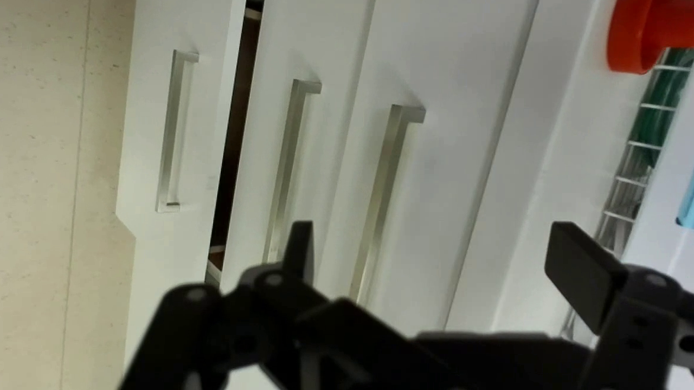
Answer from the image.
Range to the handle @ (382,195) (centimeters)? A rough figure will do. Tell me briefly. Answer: Looking through the camera, the handle @ (382,195) is about 37 cm away.
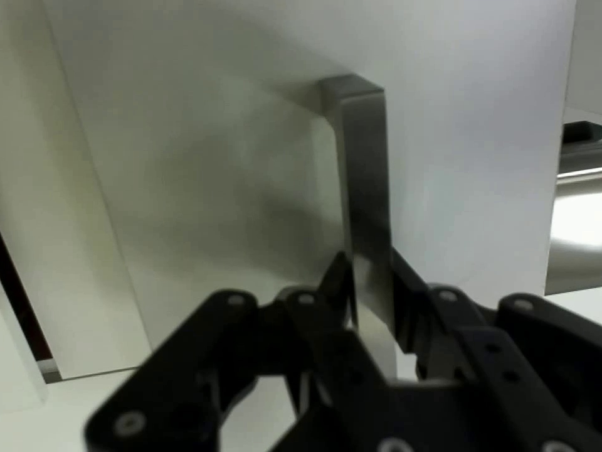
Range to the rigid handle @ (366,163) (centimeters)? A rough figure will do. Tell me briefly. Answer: Looking through the camera, the rigid handle @ (366,163) is about 13 cm away.
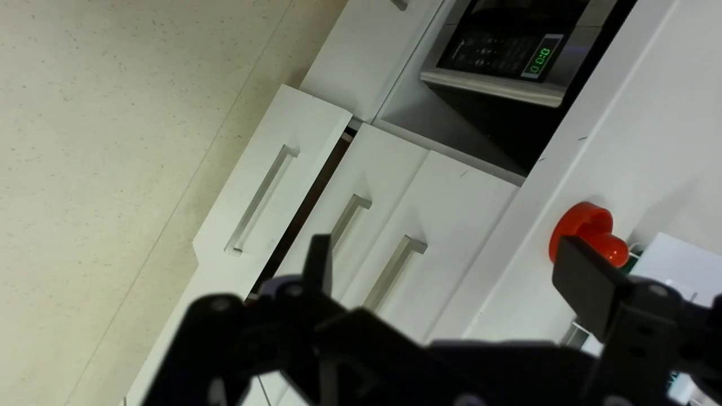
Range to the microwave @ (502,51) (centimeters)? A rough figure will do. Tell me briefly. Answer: Looking through the camera, the microwave @ (502,51) is about 63 cm away.
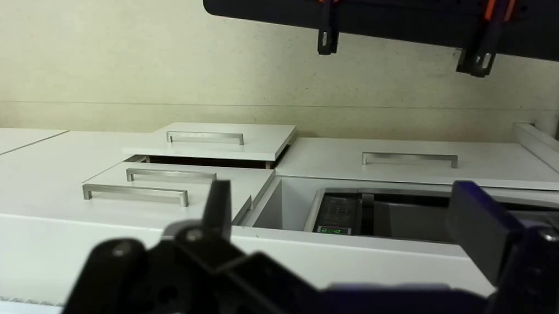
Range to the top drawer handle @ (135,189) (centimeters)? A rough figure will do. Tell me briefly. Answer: Looking through the camera, the top drawer handle @ (135,189) is about 83 cm away.
